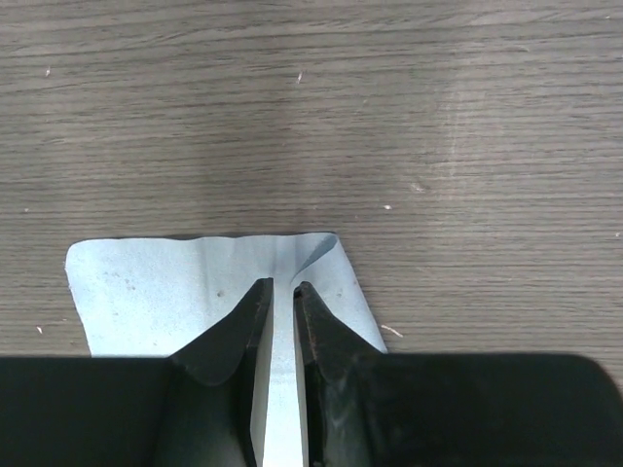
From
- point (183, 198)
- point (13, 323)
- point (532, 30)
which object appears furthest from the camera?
point (13, 323)

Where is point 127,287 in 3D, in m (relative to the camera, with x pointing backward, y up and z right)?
(-0.158, -0.021, -0.071)

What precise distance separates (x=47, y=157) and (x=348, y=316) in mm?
122

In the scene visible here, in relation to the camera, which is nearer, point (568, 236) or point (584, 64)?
point (584, 64)

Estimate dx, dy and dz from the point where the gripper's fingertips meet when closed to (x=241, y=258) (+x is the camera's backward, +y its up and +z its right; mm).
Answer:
(-4, 11, -14)

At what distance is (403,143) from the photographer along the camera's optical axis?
0.449 feet

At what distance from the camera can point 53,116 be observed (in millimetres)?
134

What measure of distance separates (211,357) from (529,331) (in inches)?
5.23

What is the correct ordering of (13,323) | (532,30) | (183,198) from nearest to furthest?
(532,30), (183,198), (13,323)

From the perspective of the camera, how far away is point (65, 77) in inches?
5.09

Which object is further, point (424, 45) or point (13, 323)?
point (13, 323)

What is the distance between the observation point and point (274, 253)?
15.2cm

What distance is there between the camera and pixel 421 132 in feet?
0.445

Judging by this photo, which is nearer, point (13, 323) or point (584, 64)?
point (584, 64)

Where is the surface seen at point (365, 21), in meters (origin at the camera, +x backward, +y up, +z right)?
(-0.123, 0.061, 0.016)

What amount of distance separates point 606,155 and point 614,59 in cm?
2.8

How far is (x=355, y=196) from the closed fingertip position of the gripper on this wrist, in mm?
42

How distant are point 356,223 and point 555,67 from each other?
75 mm

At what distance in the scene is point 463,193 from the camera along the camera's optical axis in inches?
5.63

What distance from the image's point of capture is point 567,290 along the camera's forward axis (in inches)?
6.16

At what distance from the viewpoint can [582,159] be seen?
0.453 ft

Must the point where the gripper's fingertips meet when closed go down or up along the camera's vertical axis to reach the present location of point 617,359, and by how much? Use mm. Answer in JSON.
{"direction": "down", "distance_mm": 29}

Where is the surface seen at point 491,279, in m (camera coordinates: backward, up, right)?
(-0.155, -0.017, 0.065)

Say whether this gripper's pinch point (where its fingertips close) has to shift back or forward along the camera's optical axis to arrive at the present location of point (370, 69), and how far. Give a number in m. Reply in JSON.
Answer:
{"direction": "back", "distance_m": 0.020}

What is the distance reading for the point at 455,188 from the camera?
0.467ft

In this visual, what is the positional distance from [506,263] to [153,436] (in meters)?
0.144

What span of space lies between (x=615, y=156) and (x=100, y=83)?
0.165 meters
